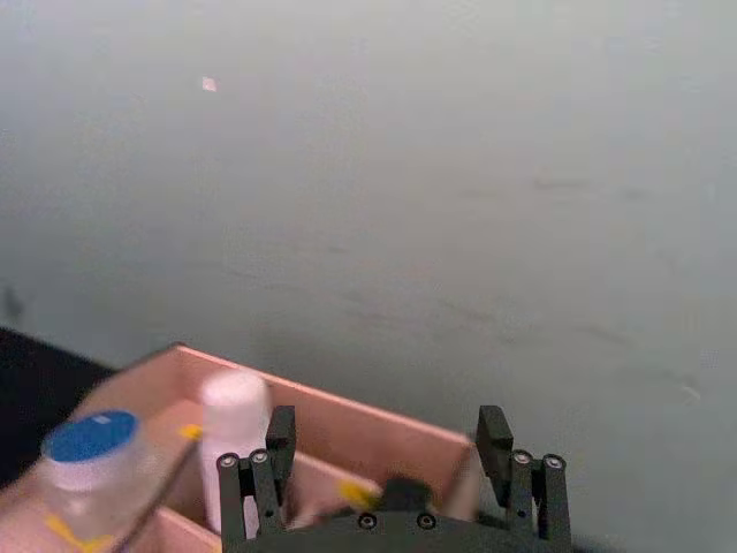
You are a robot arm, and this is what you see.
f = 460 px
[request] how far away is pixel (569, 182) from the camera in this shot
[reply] 30.4 cm
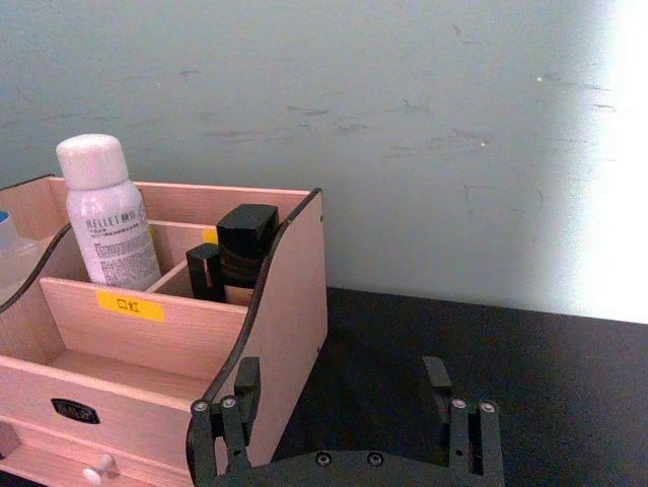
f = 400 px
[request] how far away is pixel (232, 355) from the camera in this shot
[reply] 19.6 cm
